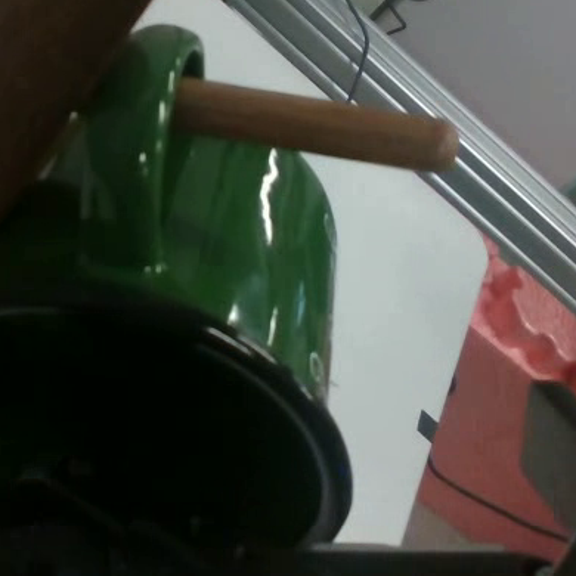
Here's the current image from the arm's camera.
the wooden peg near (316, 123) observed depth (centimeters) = 15
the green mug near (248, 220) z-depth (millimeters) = 169
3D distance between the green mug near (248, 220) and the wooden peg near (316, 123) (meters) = 0.03
